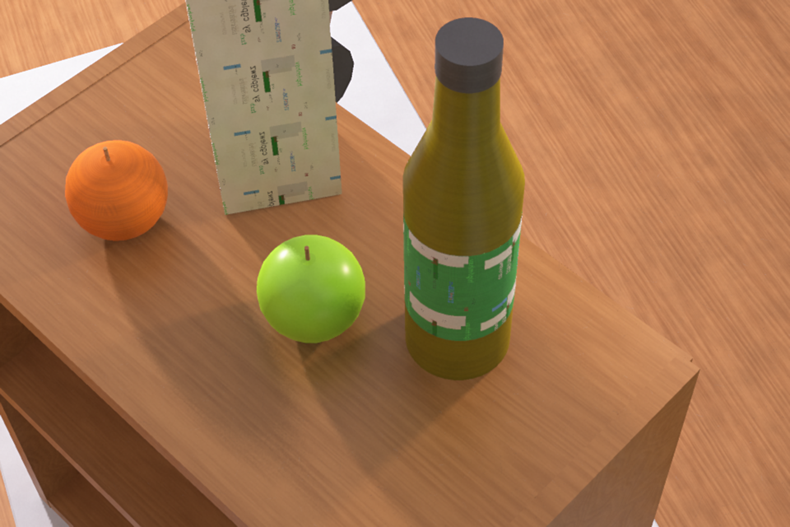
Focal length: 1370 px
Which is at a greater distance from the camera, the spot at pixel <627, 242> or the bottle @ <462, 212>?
spot at pixel <627, 242>
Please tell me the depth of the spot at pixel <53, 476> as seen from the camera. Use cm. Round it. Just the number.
114
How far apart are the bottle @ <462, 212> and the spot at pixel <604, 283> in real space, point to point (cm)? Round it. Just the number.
159
